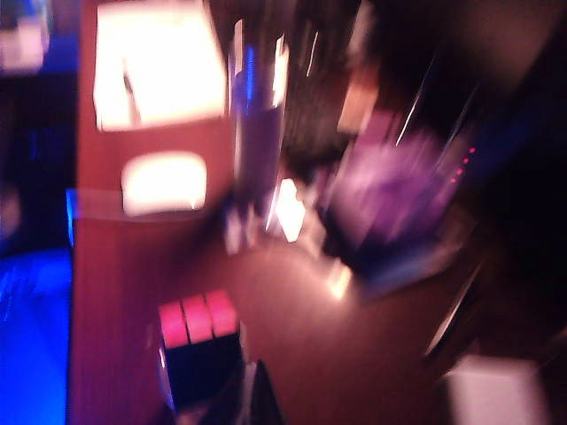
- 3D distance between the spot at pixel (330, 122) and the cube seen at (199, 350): 49 cm
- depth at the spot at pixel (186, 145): 67 cm
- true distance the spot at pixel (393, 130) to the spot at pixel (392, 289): 31 cm
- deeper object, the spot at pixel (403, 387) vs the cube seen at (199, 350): The spot at pixel (403, 387)
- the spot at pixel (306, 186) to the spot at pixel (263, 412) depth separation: 55 cm
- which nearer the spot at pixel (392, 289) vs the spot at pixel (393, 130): The spot at pixel (392, 289)
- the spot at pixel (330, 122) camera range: 70 cm
